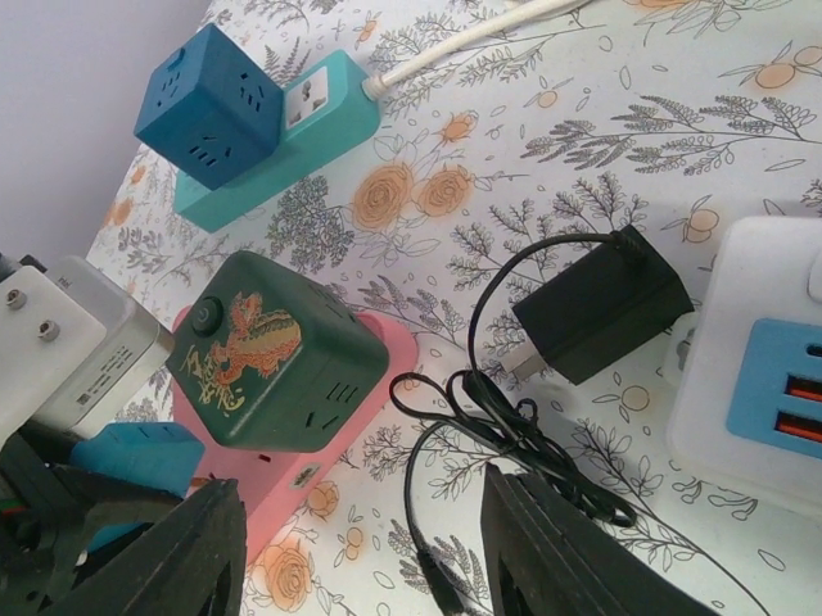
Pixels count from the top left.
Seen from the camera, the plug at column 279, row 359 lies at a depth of 18 centimetres.
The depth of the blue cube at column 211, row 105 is 30 centimetres.
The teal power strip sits 33 centimetres from the camera.
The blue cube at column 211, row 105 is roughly 8 centimetres across.
